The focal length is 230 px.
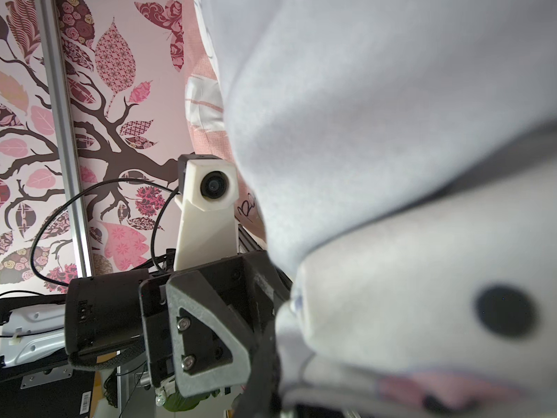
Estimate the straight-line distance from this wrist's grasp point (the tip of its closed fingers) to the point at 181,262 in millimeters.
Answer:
123

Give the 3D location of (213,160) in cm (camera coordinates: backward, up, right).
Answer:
(-17.2, 3.3, -4.6)

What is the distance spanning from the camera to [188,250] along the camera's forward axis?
0.616ft

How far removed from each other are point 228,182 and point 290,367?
0.419ft

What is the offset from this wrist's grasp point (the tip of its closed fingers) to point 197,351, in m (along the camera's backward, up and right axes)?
(-0.048, -0.030, -0.053)

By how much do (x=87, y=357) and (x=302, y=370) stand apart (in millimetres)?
213

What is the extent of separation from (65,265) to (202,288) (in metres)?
0.754

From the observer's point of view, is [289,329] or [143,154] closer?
[289,329]

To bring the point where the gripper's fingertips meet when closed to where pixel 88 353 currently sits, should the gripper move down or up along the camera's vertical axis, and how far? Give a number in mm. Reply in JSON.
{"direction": "down", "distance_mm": 57}

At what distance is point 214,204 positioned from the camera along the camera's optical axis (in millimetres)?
175

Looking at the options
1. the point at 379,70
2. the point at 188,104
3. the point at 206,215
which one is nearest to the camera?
the point at 379,70

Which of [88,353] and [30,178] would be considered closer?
[88,353]

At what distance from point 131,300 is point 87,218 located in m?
0.616

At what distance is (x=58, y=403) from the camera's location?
74.8cm

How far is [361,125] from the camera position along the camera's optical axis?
0.164 ft

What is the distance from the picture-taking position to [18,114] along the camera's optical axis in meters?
0.588

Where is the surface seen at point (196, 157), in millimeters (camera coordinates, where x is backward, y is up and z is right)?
(-176, 36, -60)

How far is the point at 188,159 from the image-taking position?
174 millimetres

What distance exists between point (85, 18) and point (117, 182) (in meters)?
0.387

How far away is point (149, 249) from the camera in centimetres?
73.8

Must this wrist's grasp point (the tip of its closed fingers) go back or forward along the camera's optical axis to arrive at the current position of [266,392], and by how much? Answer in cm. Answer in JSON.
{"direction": "back", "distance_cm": 3.4}

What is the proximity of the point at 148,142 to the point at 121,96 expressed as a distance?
12.4cm

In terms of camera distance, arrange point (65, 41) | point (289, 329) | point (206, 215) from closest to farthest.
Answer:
point (289, 329) → point (206, 215) → point (65, 41)

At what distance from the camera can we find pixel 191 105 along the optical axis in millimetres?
322

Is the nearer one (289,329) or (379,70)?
(379,70)

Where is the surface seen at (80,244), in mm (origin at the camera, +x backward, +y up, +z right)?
(-650, -87, -523)

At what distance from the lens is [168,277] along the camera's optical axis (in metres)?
0.167
